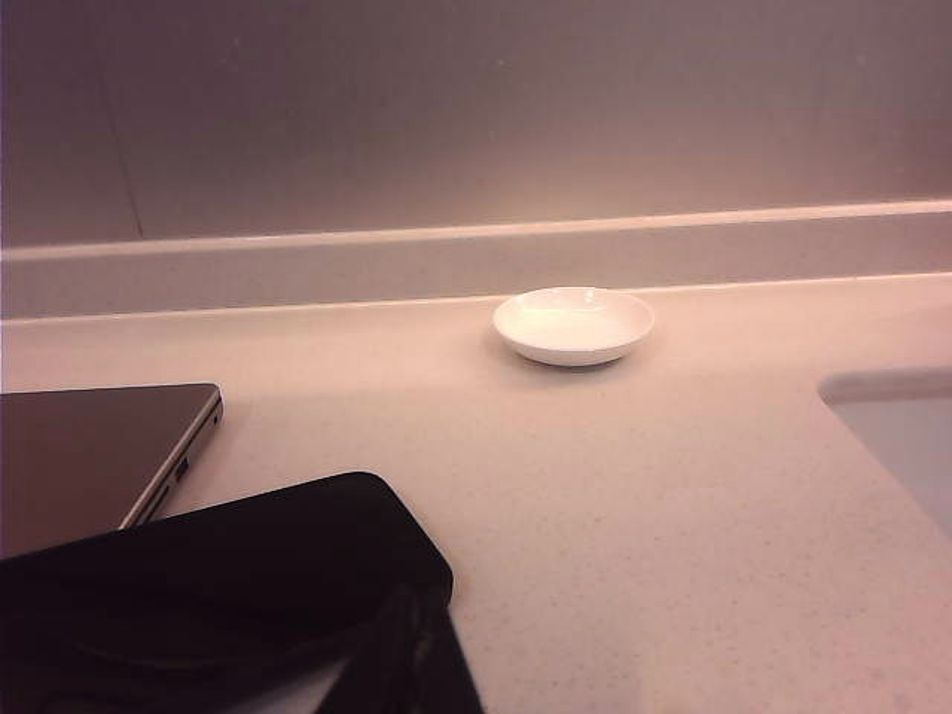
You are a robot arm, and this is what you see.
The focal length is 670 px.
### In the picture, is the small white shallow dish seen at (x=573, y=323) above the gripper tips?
Yes.

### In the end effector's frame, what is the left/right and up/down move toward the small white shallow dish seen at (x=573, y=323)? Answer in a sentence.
The sideways and vertical offset from the gripper's axis to the small white shallow dish seen at (x=573, y=323) is 0.061 m to the right and 0.135 m down.

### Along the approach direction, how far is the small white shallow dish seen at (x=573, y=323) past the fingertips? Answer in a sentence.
The approach-axis offset between the TCP and the small white shallow dish seen at (x=573, y=323) is 0.333 m.

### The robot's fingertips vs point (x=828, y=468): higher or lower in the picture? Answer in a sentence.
The robot's fingertips are lower in the picture.

